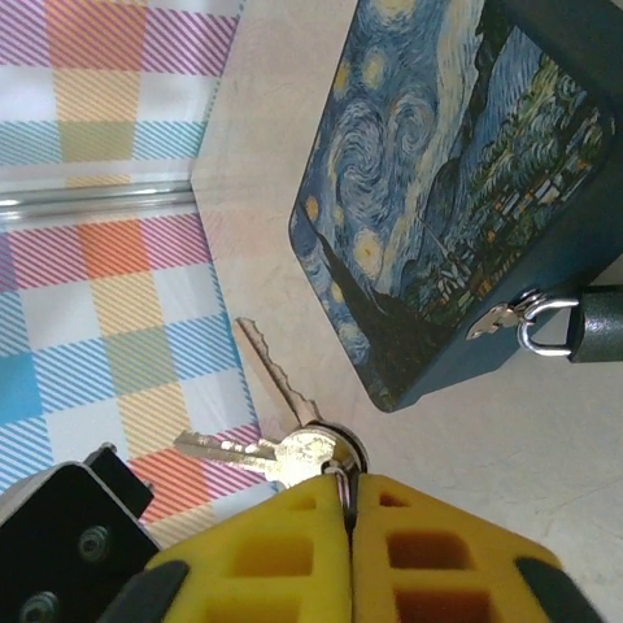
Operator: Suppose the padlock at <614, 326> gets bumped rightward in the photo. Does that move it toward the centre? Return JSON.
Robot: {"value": "no"}
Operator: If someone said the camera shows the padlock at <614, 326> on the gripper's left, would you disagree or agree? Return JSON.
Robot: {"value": "disagree"}
